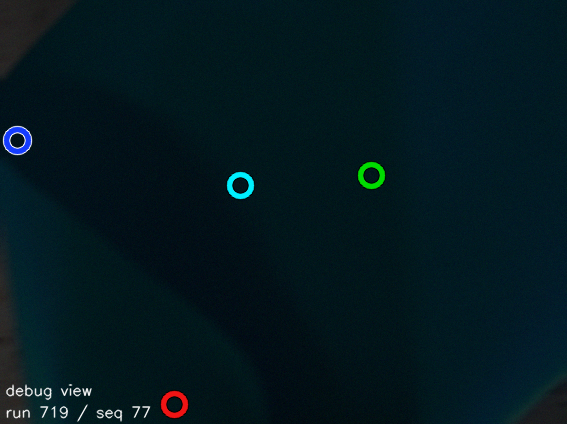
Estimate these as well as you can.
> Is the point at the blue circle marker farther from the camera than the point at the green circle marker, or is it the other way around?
The point at the blue circle marker is the more distant one.
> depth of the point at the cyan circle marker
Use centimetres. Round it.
Around 10 cm.
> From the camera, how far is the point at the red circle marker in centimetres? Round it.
I'd say 9 cm.
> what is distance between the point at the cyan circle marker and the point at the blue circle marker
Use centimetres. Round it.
Just about 5 cm.
